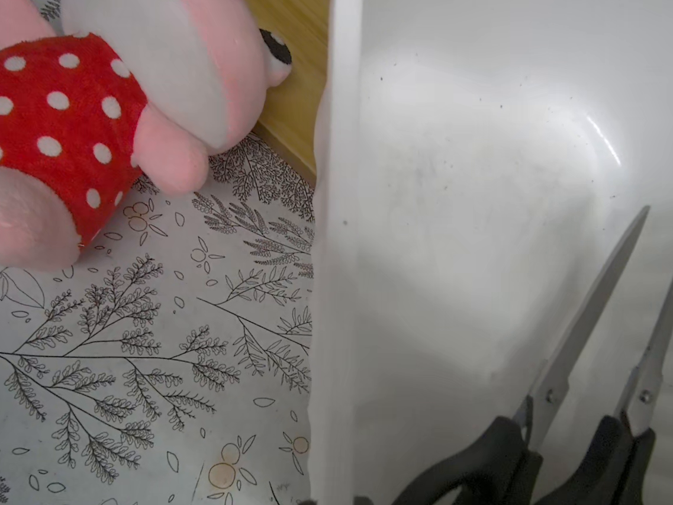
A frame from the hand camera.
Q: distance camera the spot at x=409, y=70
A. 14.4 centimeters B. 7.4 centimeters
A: A
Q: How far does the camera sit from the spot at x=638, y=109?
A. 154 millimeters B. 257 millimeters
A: A
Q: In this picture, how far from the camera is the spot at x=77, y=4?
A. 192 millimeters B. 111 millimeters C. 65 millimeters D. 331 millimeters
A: A
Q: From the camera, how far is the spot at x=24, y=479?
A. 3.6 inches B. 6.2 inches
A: B
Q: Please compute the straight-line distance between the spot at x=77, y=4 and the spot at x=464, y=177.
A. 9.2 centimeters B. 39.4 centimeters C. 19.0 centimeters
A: C
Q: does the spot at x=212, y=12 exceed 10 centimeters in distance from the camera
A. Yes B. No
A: A
